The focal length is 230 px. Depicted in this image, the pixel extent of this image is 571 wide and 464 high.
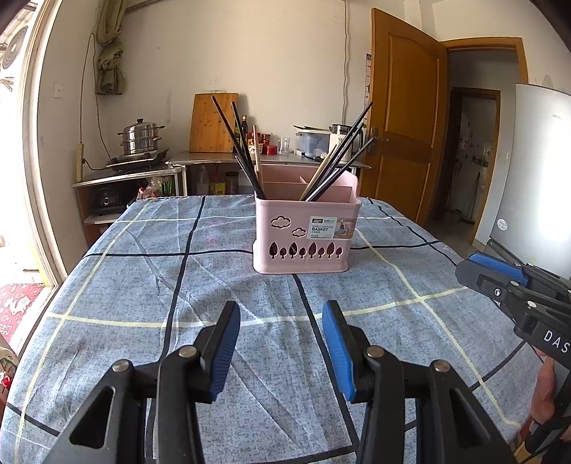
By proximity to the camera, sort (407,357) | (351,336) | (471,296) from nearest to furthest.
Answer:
(351,336) < (407,357) < (471,296)

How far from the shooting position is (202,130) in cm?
143.8

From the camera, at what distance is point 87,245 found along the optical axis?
3.683 ft

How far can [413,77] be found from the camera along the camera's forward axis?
125.0 centimetres

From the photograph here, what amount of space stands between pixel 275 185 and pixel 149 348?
264mm

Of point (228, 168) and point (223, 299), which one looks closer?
point (223, 299)

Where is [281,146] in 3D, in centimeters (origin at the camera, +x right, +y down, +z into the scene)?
(-2.8, -60.2, 156.3)

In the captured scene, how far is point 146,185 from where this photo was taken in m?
1.23

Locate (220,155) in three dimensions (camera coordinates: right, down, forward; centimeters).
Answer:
(-39.9, -47.7, 135.7)

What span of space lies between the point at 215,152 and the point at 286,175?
1.31 metres

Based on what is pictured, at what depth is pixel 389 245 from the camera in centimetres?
44.1

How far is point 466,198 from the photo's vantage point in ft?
9.92

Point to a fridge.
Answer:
[545,175]

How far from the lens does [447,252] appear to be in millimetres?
424

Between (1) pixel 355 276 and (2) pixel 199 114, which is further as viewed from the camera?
(2) pixel 199 114

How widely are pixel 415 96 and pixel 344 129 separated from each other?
2.411 feet

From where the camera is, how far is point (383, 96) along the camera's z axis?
1.30 m

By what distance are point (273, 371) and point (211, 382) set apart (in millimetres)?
151
